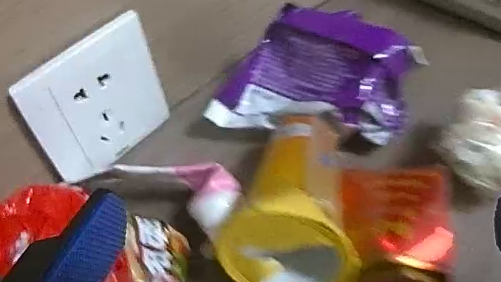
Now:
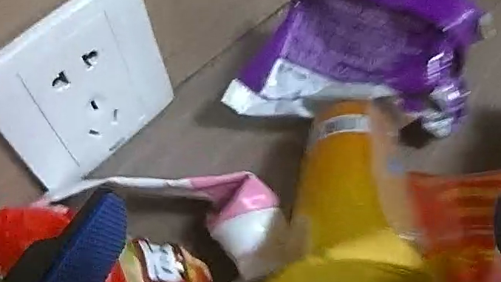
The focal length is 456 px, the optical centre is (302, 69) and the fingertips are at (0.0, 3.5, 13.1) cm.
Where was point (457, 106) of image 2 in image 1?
[396, 121]
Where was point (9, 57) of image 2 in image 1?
[42, 75]
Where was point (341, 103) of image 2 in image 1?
[292, 116]
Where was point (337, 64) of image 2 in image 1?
[295, 87]
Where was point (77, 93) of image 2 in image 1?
[92, 106]
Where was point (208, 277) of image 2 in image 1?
[186, 247]
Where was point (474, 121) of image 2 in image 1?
[410, 133]
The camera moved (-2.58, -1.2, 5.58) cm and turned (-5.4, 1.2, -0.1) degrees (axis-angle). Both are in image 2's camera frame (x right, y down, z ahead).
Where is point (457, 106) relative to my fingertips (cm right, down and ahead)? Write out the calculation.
Match in image 1: (396, 121)
Lens distortion: too large to triangulate
Depth ~ 20.1 cm
Right of the camera ~ 7.1 cm
Down from the camera ~ 1.7 cm
Offset = (right, down, depth) - fingertips = (7.1, 1.7, 20.1) - (0.0, 3.5, 13.1) = (7.1, -1.8, 7.0) cm
Would closing now pinch that exact spot? no
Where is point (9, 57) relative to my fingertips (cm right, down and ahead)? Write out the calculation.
Match in image 1: (42, 75)
Lens distortion: too large to triangulate
Depth ~ 14.7 cm
Right of the camera ~ -11.2 cm
Down from the camera ~ -0.5 cm
Offset = (right, down, depth) - fingertips = (-11.2, -0.5, 14.7) - (0.0, 3.5, 13.1) = (-11.2, -4.0, 1.6) cm
Would closing now pinch that exact spot? no
